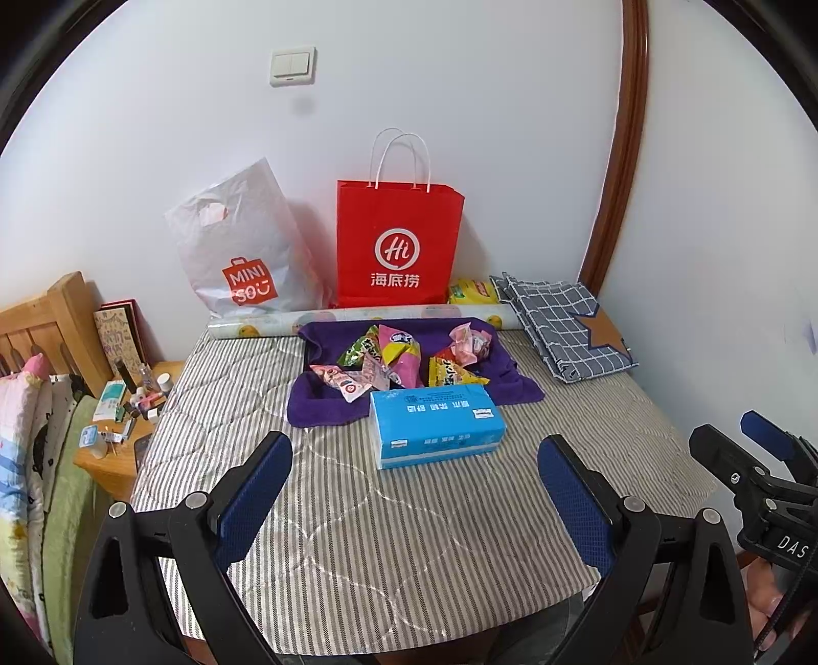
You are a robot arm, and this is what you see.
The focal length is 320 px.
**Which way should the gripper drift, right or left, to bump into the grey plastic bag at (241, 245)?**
left

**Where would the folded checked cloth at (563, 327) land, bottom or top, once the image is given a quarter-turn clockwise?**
bottom

